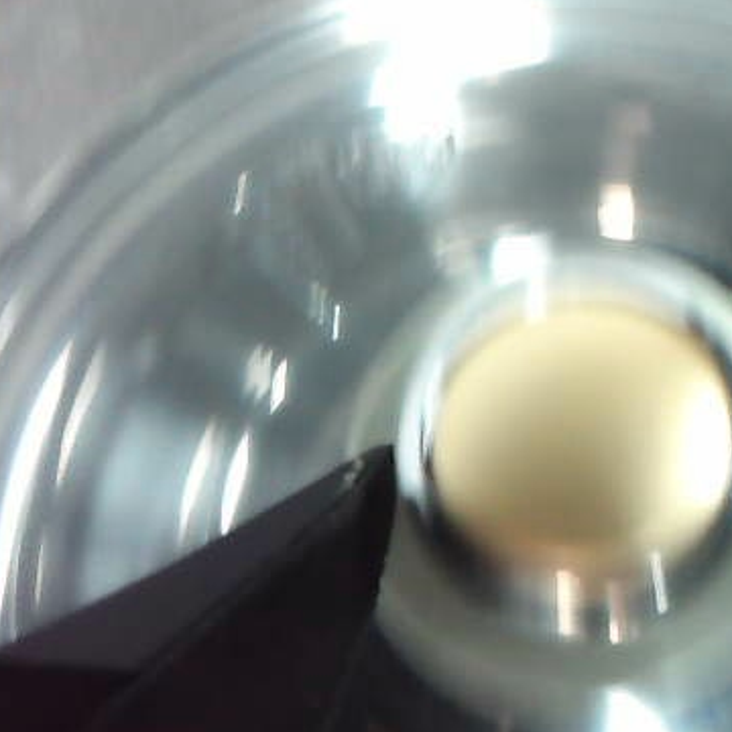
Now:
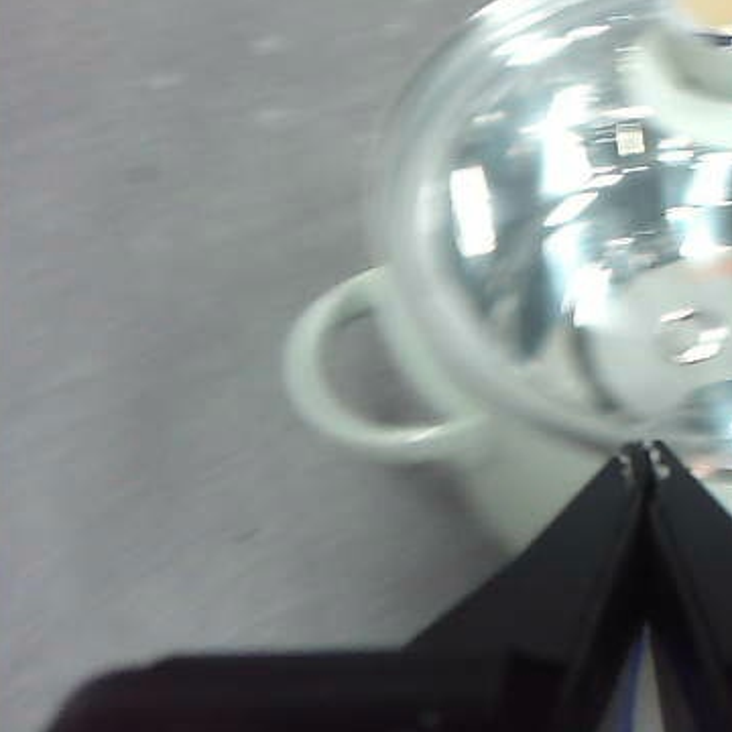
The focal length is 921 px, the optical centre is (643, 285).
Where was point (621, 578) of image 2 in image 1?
on the gripper
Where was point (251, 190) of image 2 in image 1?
out of view
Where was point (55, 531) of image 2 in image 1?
out of view
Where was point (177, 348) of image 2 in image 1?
out of view
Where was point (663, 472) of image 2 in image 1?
on the gripper
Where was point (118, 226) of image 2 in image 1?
out of view
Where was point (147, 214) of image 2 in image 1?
out of view
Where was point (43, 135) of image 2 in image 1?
out of view
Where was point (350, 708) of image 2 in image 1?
on the gripper
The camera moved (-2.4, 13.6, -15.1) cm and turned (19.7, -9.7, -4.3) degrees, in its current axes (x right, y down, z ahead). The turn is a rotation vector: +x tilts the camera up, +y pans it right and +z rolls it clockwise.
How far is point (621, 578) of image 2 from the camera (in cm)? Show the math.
Same point in image 1: it moves with the camera, so can't triangulate
Depth by eye ≈ 10.0 cm
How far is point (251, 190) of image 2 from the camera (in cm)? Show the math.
Same point in image 1: out of view, so can't triangulate
Depth by eye ≈ 51.1 cm
